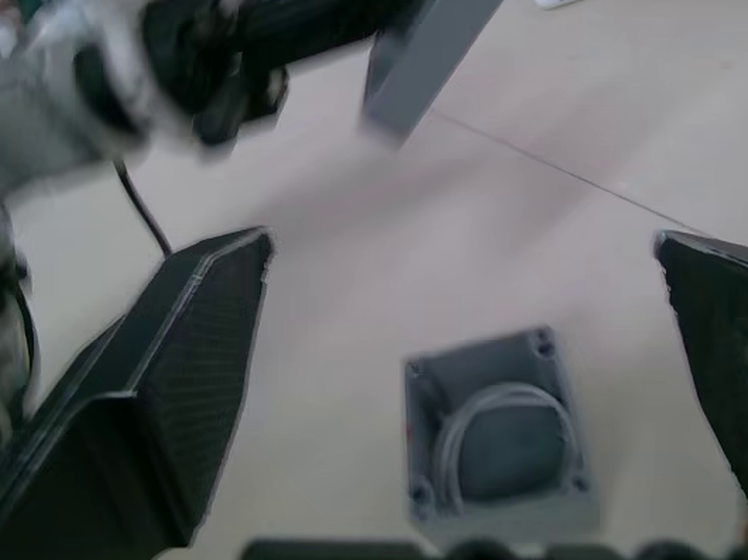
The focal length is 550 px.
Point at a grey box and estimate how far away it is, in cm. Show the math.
Location: (505, 456)
Edge pixels: (406, 467), (581, 427)
Apparent size = √((581 − 406)² + (467 − 427)²) = 180 px
Actual size ≈ 6.8 cm
Depth = focal length × actual size / apparent size = 550 × 6.8 / 180 = 20.8 cm
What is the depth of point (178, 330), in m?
0.065
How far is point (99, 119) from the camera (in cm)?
24.2
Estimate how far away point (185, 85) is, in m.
0.229
